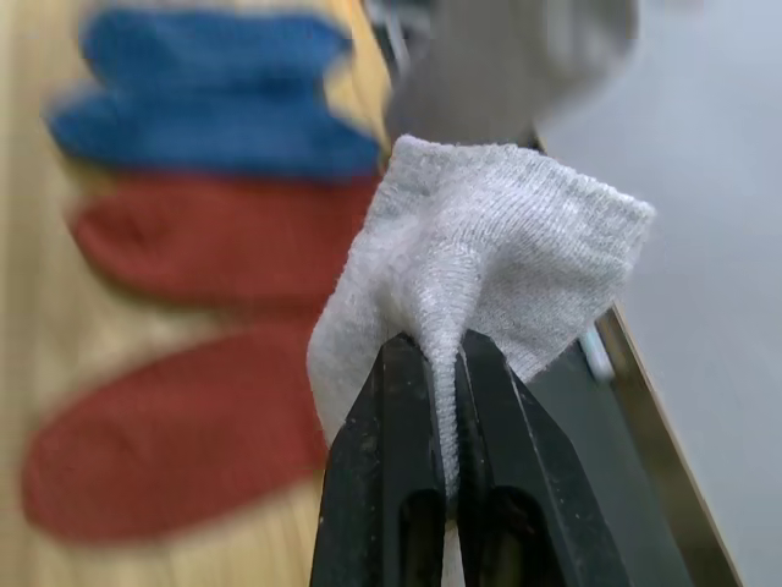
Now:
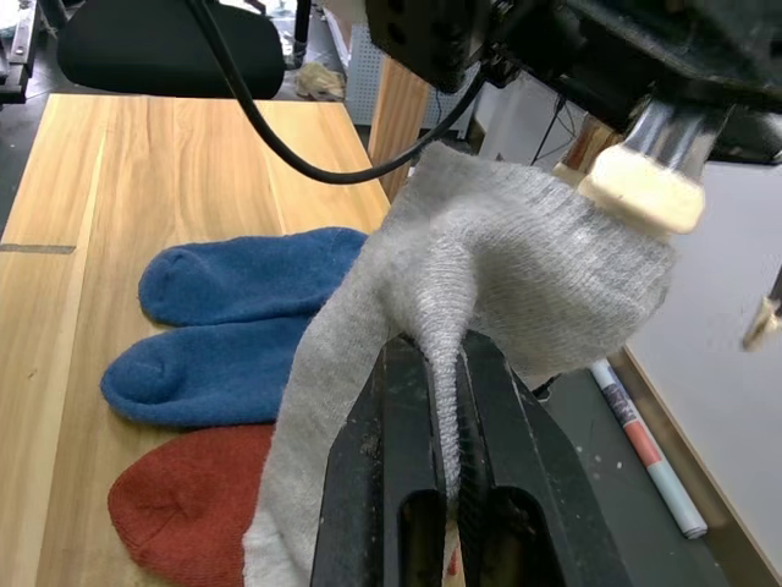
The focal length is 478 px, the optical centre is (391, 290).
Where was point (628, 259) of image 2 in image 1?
moved
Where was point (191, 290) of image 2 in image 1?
[140, 49]
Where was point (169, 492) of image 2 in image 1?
[129, 230]
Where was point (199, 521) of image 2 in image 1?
[162, 257]
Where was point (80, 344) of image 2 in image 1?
[15, 92]
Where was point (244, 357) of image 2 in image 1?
[203, 119]
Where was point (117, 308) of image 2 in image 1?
[56, 62]
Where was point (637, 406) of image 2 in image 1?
hidden
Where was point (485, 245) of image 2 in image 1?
moved
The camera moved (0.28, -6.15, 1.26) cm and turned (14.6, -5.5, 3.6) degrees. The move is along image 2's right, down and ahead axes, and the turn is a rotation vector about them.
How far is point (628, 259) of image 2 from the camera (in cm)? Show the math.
Match in image 1: it moved, so can't triangulate
Estimated depth ~ 8.3 cm
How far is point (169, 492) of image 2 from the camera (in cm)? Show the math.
Match in image 1: (129, 230)
Lens distortion: small
With the camera's turn undone = (129, 230) rotated by (-14.6, 5.5, -3.6) degrees = (186, 367)
Parallax in y = 367 - 492 = -125 px
Pixels from centre = 367 - 290 = 77 px
Depth = (focal length * move down - pixels from centre * move ahead) / parallax = (478 * (-6.15) - 77 * 1.26) / (-125) = (-2939.7 - 97.02) / (-125) = -3036.72 / (-125) = 24.3 cm
